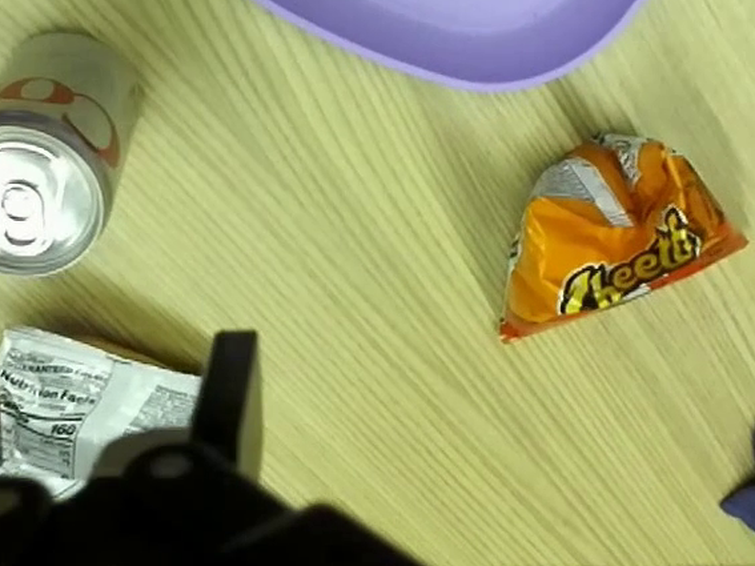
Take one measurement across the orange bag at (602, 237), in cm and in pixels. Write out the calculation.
Actual size ~ 6.5 cm
Edge pixels: (568, 153), (629, 301)
Size in pixels = sqrt((629 - 568)**2 + (301 - 153)**2) = 160 px
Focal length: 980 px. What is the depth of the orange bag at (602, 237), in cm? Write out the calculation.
Distance from the camera = focal length * actual size / size in pixels = 980 * 6.5 / 160 = 39.8 cm
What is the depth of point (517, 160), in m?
0.429
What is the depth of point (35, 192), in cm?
30.9
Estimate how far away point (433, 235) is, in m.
0.445
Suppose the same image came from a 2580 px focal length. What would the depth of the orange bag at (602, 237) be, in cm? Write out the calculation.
Distance from the camera = focal length * actual size / size in pixels = 2580 * 6.5 / 160 = 104.8 cm
